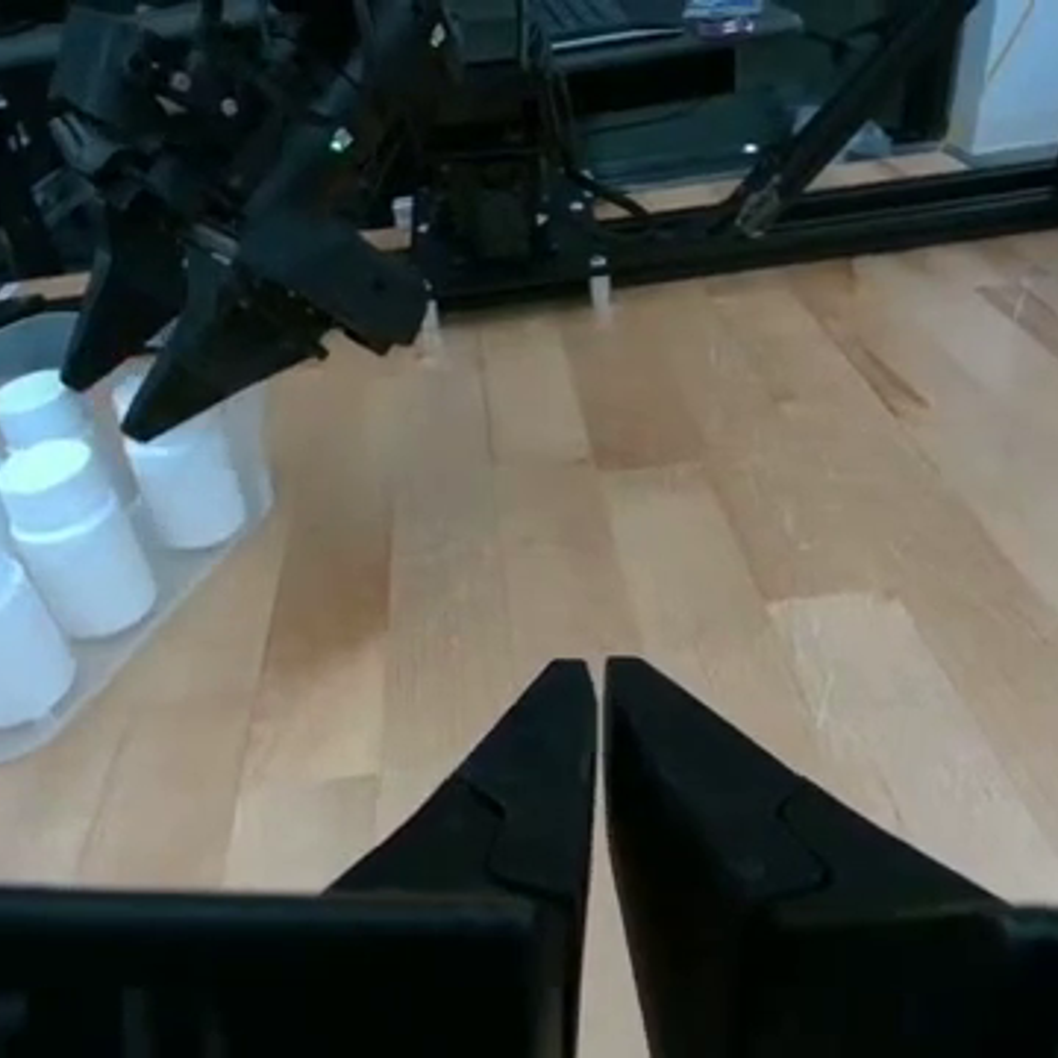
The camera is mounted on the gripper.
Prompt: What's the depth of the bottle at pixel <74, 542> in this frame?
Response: ~354 mm

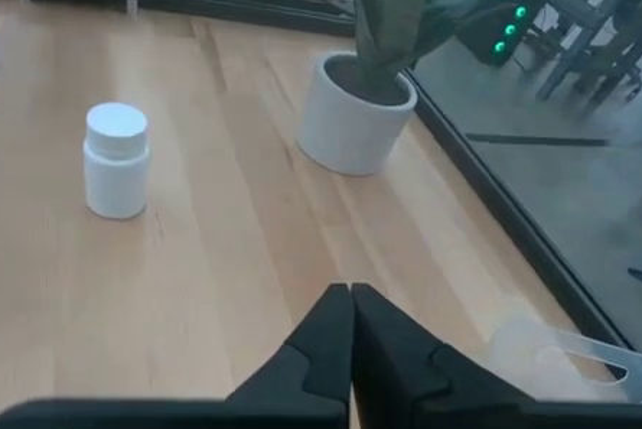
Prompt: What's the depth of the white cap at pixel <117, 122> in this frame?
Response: ~284 mm

